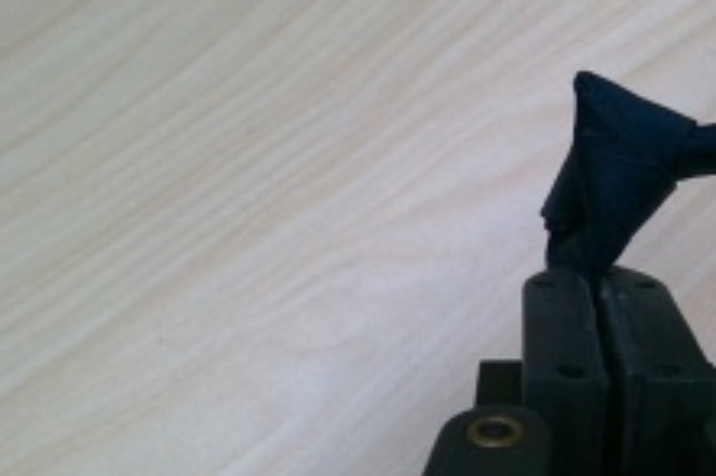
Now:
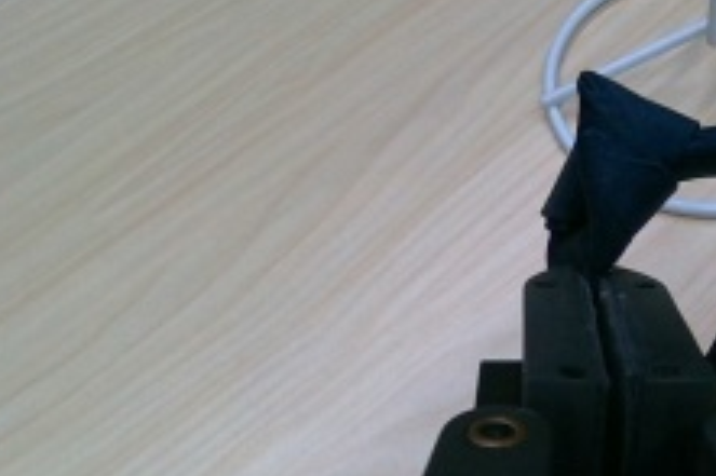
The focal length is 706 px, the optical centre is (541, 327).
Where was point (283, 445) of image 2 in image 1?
[300, 220]
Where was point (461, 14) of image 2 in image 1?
out of view
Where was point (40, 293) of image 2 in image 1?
[16, 47]
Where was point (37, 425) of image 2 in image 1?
[20, 192]
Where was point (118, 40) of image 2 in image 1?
out of view
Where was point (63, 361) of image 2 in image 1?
[46, 123]
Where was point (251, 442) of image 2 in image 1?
[263, 215]
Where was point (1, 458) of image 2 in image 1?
out of view
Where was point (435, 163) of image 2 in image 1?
out of view
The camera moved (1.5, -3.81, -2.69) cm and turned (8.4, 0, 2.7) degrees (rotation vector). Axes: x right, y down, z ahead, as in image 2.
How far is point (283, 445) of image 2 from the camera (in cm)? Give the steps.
Match in image 1: (300, 220)
Lens distortion: small
Corrected for the turn = (300, 220) rotated by (-8.4, 0, -2.7) degrees = (300, 336)
Disparity in y = 336 - 445 = -109 px
Pixels from centre = 336 - 327 = 9 px
Depth = (focal length * move down - pixels from centre * move ahead) / disparity = (706 * (-3.81) - 9 * (-2.69)) / (-109) = (-2689.86 - (-24.21)) / (-109) = -2665.65 / (-109) = 24.5 cm
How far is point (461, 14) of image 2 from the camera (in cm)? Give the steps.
Match in image 1: out of view, so can't triangulate
Depth ~ 31.9 cm
